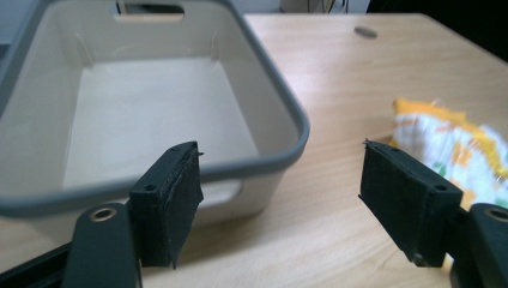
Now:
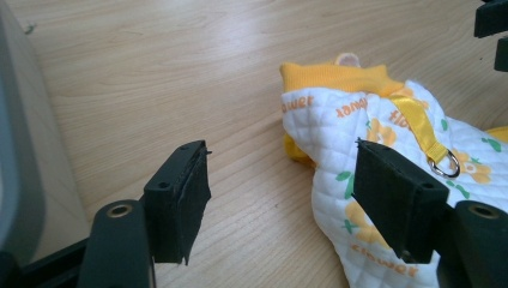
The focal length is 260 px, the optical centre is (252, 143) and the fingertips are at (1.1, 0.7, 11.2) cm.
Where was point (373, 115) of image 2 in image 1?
[457, 137]
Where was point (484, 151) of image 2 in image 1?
out of view
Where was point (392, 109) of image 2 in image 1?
[471, 137]
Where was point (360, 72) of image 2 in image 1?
[448, 113]
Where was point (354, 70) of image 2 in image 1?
[444, 111]
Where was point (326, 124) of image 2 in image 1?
[427, 135]
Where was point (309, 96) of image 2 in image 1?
[417, 116]
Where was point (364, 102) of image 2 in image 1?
[452, 128]
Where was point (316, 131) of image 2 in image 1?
[419, 140]
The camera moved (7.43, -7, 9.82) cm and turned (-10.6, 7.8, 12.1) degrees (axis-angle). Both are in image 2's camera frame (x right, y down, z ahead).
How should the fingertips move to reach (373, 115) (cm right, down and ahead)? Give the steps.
Same point in image 1: (457, 137)
Lens distortion: small
Corrected for the turn = (457, 137) rotated by (10.6, -7.8, -12.1) degrees = (401, 54)
Shift in y = 54 - 115 = -61 px
Pixels from centre = 54 - 143 = -89 px
Depth = (focal length * move down - pixels from centre * move ahead) / shift = (260 * (-7) - (-89) * 9.82) / (-61) = (-1820 - (-873.98)) / (-61) = -946.02 / (-61) = 15.5 cm
Right of the camera = (x - centre x) * depth / focal length = (373 - 252) * 15.5 / 260 = 7.2 cm
Down from the camera = (y - centre y) * depth / focal length = (115 - 143) * 15.5 / 260 = -1.7 cm
From the fingertips = (right, down, depth) - fingertips = (7.2, -1.7, 15.5) - (1.1, 0.7, 11.2) = (6.1, -2.4, 4.3) cm
Would closing now pinch that exact spot? no
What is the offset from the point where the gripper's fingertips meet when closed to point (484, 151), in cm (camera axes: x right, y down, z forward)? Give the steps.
Same point in image 1: out of view, so can't triangulate
Estimated depth ≈ 18.2 cm
Right of the camera ≈ 16.4 cm
Down from the camera ≈ 0.6 cm
From the fingertips = (right, down, depth) - fingertips = (16.4, 0.6, 18.2) - (1.1, 0.7, 11.2) = (15.3, -0.1, 7.0) cm
Would closing now pinch that exact spot? no
